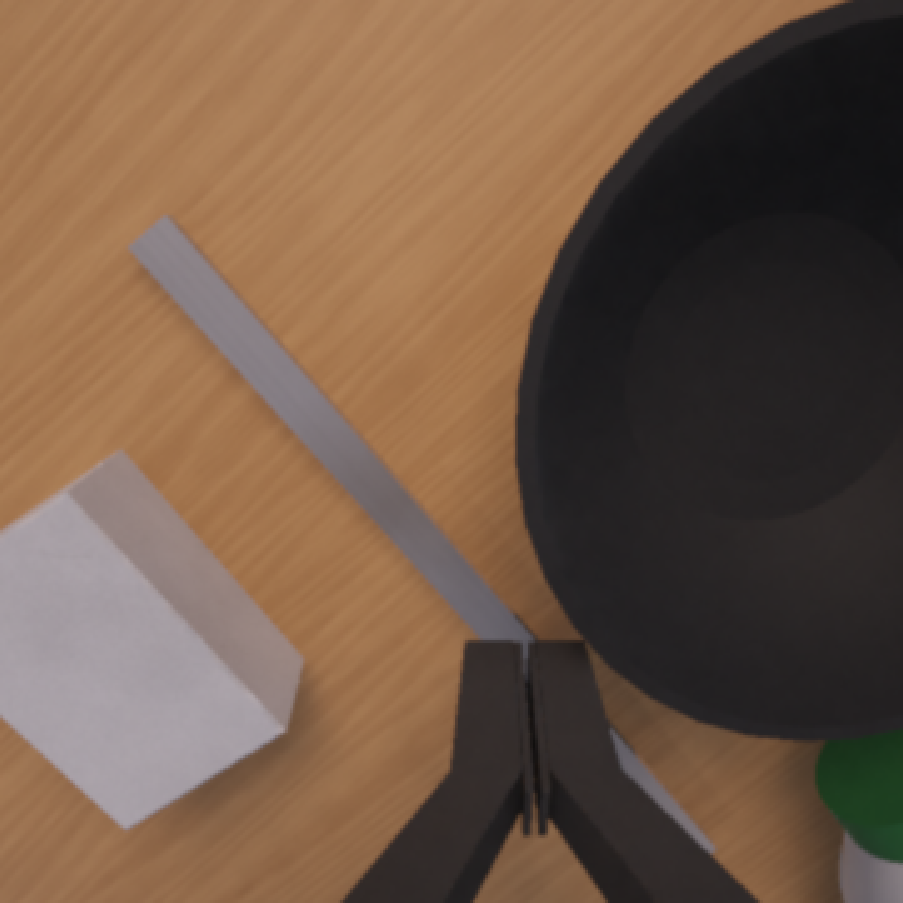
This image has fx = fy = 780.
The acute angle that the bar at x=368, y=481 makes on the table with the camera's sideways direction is 52 degrees.
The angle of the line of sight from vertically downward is 16 degrees.
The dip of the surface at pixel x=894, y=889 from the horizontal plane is 61 degrees.
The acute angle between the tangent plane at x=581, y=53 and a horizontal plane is 0 degrees.
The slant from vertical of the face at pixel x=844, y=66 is 21 degrees.
